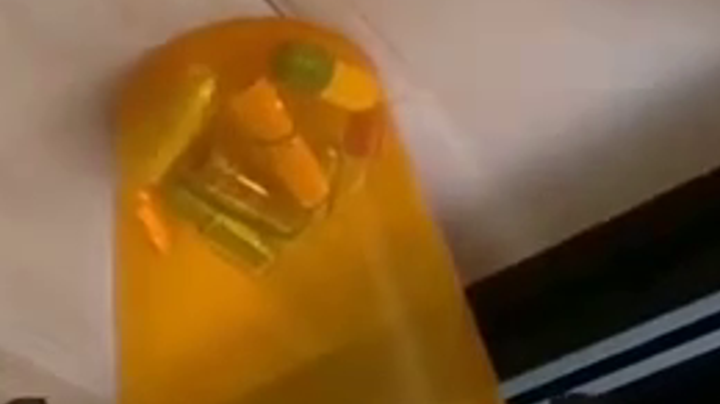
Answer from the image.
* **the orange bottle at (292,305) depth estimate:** 8.9 cm
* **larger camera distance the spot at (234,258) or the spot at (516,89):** the spot at (516,89)
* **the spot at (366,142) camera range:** 10.6 cm
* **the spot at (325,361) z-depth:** 8.5 cm
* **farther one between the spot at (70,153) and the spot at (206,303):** the spot at (70,153)
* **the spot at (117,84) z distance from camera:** 11.3 cm
